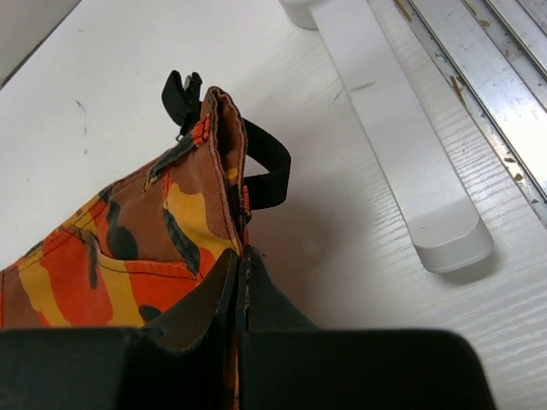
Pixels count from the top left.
Compute the norm of the vector from the spot at pixel x=317, y=265 to the spot at pixel x=329, y=100. Measure in cm. -> Straight line: 10 centimetres.
Distance, the spot at pixel x=493, y=204 to the spot at pixel x=460, y=7 in cm? -> Close to 11 centimetres.
What is the depth value of the spot at pixel x=317, y=265 in cm? -> Roughly 22 centimetres.
What is the depth value of the spot at pixel x=329, y=100 in cm? -> Around 24 centimetres.
Would you say the spot at pixel x=52, y=0 is behind the spot at pixel x=413, y=135, depth-wise, from the camera's view? Return a boolean. -> true
